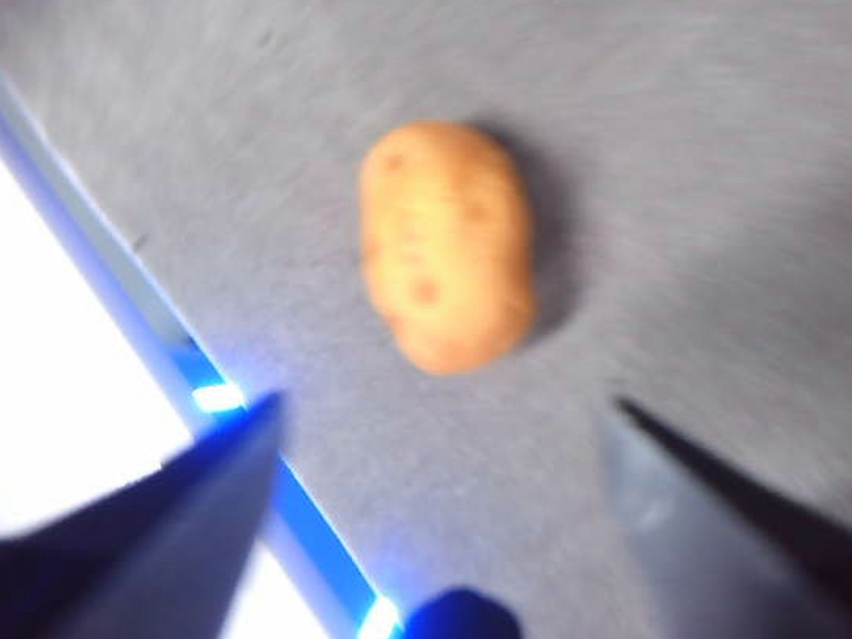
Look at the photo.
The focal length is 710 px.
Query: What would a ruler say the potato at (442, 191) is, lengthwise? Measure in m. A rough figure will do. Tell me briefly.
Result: Along its longest axis, the potato at (442, 191) measures 0.09 m.
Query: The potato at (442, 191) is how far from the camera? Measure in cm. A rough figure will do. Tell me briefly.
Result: From the viewpoint of this photo, the potato at (442, 191) is 25 cm away.
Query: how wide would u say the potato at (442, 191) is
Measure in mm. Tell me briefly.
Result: Measured across, the potato at (442, 191) comes to 61 mm.
